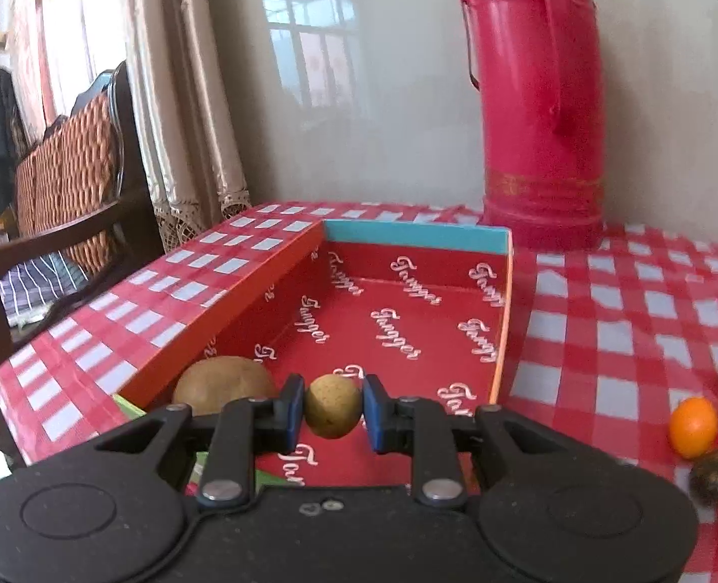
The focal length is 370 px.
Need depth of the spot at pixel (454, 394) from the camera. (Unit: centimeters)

20.8

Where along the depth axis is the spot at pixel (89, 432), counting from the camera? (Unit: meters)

0.195

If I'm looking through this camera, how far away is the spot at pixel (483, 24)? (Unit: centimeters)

28.2

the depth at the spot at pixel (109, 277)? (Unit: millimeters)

681

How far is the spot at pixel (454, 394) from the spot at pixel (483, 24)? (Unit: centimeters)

33.5

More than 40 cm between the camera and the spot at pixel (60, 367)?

No.

